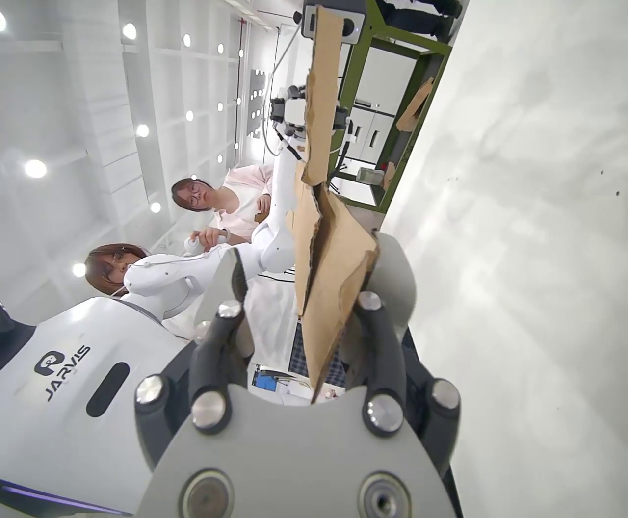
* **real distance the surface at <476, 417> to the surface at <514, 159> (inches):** 11.9
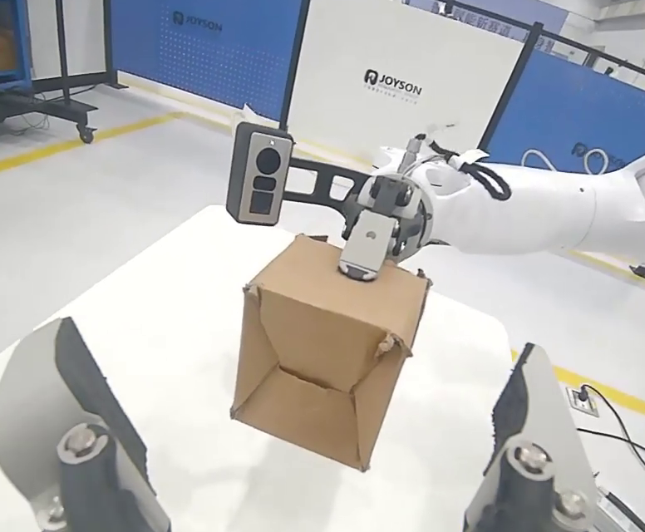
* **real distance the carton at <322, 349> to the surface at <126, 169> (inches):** 92.1
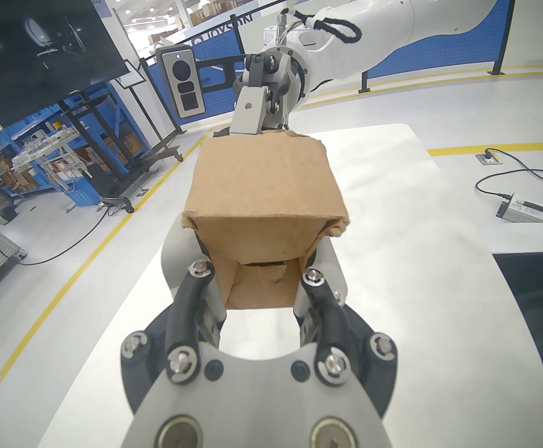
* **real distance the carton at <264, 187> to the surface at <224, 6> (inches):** 186.8
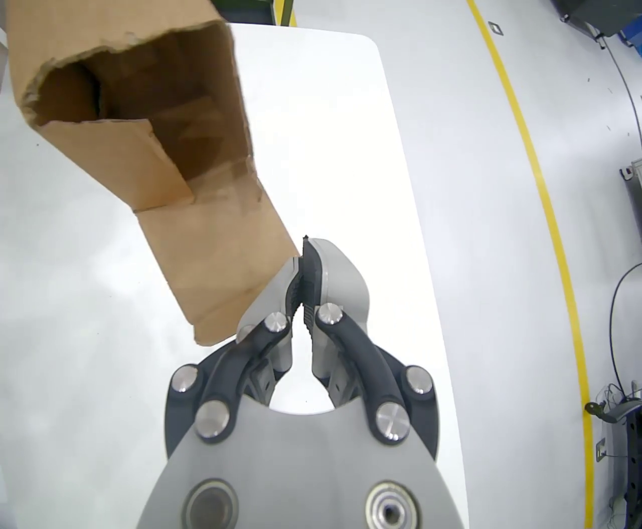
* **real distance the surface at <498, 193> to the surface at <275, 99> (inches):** 56.7
